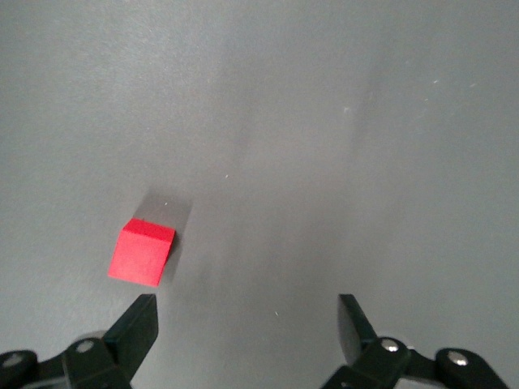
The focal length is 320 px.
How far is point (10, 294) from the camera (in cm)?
23.2
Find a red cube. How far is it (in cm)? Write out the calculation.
Location: (144, 242)
Endpoints: (133, 281), (150, 223)
Apparent span = sqrt((150 - 133)**2 + (281 - 223)**2) = 60 px
Real span ~ 4.3 cm
Depth = focal length * real span / apparent span = 320 * 4.3 / 60 = 22.9 cm
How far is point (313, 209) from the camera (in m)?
0.261
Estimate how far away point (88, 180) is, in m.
0.230
